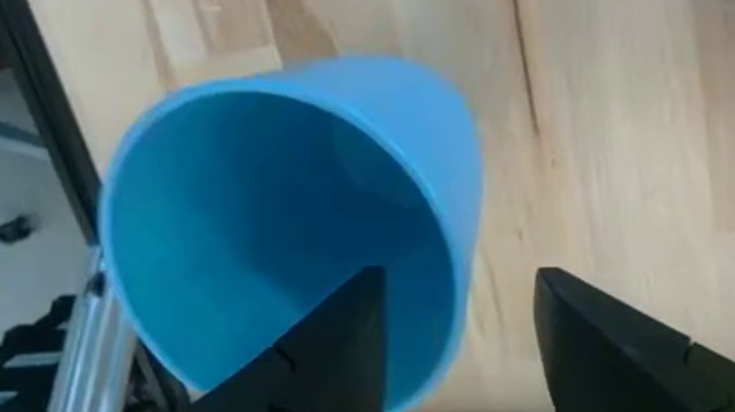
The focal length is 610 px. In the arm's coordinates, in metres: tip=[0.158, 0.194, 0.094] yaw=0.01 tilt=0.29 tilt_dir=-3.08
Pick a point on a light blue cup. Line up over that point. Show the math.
Light blue cup: pixel (273, 210)
Spot straight below the gripper: (540, 140)
Error right in the picture: about -0.066 m
Error up in the picture: about -0.008 m
Picture right, in the arm's axes = (cos(yaw), sin(yaw)) = (cos(0.01), sin(0.01)) = (1.000, 0.010)
Picture up, in the arm's axes = (-sin(yaw), cos(yaw)) = (-0.010, 1.000)
Move = error right * picture right + error up * picture up = -0.066 * (1.000, 0.010) + (-0.008) * (-0.010, 1.000) = (-0.066, -0.009) m
Goal = tip + move = (0.158, 0.194) + (-0.066, -0.009) = (0.092, 0.185) m
Length of the move = sqrt((-0.066)^2 + (-0.009)^2) = 0.067 m
Lined up before the move (within 0.02 m)? 0.067 >= 0.02, so no
